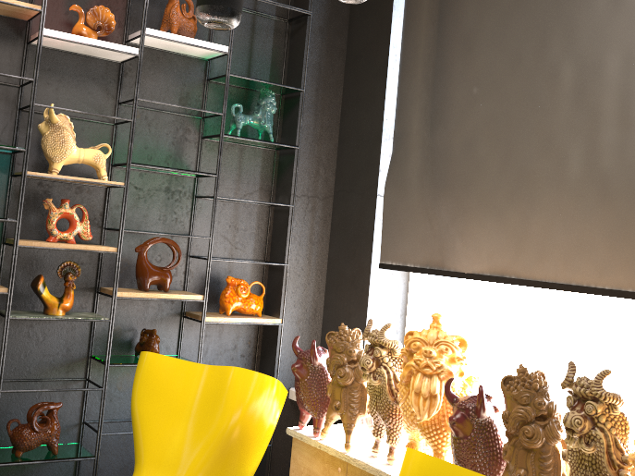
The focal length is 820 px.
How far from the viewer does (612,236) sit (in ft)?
10.6

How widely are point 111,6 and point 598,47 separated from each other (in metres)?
2.51

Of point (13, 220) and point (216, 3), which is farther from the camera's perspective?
point (13, 220)

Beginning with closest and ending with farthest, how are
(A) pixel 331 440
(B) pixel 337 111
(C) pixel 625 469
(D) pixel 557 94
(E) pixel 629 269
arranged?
(C) pixel 625 469, (E) pixel 629 269, (D) pixel 557 94, (A) pixel 331 440, (B) pixel 337 111

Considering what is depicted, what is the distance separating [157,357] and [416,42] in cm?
217

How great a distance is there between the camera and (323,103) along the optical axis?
4864 millimetres

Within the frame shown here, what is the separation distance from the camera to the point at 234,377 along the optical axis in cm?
327

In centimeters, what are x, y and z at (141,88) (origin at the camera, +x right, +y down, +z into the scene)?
(-96, -82, 443)

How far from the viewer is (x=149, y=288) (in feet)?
14.2

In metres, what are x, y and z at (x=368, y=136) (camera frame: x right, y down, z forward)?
(0.29, -0.59, 4.68)

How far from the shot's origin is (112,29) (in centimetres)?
418

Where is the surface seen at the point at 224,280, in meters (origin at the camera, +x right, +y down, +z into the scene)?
(-0.54, 0.24, 4.76)

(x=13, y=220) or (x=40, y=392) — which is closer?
(x=13, y=220)

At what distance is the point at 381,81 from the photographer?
4.61 m

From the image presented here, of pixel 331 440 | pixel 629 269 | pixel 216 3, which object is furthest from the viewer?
pixel 331 440

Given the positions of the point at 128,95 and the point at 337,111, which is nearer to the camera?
the point at 128,95

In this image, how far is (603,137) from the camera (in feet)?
10.9

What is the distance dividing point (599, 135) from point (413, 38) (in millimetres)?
1413

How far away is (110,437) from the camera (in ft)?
14.6

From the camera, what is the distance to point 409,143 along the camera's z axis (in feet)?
14.3

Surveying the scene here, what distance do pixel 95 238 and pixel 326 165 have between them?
1410 millimetres

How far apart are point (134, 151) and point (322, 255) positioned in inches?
49.7

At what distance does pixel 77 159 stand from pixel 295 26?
1.61 m
